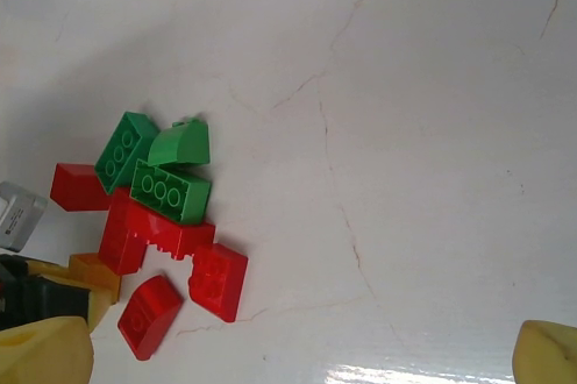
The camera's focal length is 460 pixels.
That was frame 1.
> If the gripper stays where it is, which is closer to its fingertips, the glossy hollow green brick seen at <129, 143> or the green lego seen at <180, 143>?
green lego
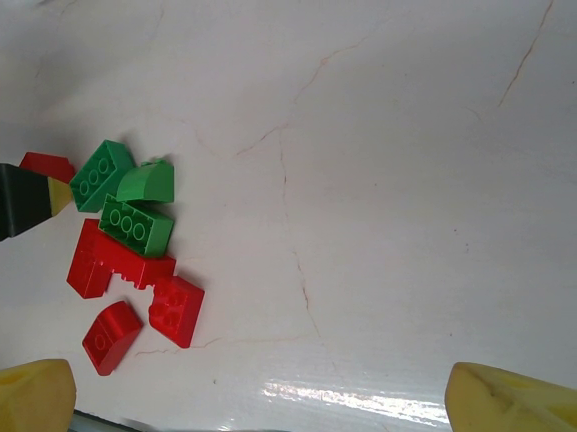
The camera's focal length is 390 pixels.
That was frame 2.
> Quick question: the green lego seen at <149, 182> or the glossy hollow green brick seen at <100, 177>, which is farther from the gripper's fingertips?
glossy hollow green brick
